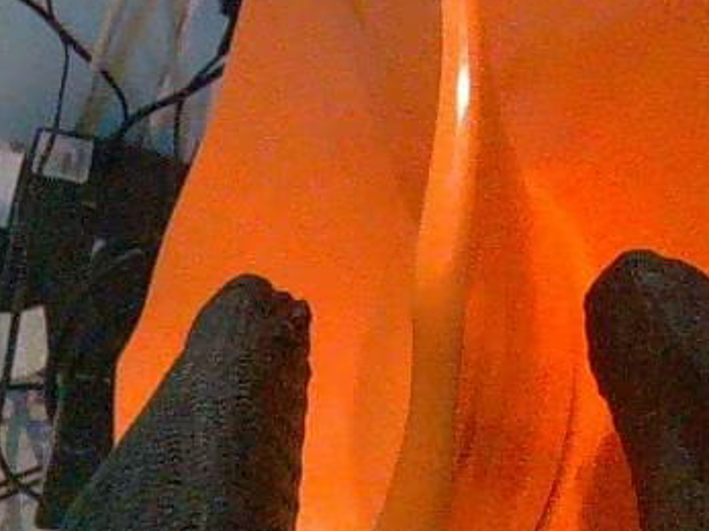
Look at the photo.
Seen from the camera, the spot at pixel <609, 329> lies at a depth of 9 cm.
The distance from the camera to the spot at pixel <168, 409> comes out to 7 cm.
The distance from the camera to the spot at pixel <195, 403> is 7 cm.
